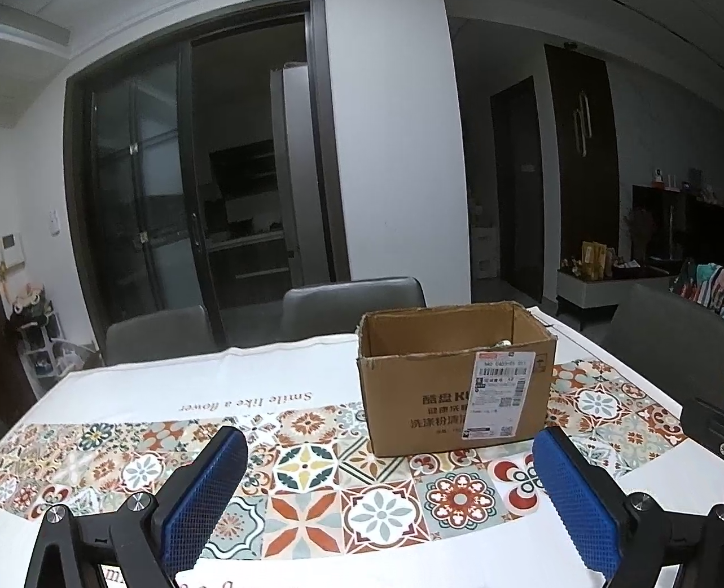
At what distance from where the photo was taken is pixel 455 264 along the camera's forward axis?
1646 mm

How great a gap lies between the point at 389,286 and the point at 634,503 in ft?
2.679

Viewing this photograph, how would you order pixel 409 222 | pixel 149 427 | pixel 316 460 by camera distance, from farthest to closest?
pixel 409 222 → pixel 149 427 → pixel 316 460

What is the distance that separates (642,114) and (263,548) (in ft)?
12.344

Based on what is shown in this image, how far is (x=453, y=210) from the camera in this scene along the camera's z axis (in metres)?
1.571

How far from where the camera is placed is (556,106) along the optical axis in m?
2.095

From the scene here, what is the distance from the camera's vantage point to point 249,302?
3.522 metres

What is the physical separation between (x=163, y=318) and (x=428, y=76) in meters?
1.470

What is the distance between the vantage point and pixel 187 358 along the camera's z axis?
804 millimetres

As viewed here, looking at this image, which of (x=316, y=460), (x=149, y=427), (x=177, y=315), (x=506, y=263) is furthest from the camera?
(x=506, y=263)

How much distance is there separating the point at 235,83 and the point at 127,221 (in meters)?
2.108

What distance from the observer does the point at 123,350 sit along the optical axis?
32.23 inches

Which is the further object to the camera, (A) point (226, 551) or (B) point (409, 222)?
(B) point (409, 222)

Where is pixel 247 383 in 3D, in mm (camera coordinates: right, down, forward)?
(-231, 172, 650)

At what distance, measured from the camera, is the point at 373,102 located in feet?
4.618

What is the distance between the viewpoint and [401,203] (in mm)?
1548

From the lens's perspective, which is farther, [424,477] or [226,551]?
[424,477]

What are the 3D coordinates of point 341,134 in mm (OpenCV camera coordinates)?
(-103, -720, 1446)

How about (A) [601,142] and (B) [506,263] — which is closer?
(A) [601,142]

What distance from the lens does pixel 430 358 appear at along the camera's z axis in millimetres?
360

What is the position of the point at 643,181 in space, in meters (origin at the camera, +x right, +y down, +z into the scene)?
(2.485, -1.113, 2.257)

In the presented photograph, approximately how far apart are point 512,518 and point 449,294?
57.15 inches

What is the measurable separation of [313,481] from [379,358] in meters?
0.182
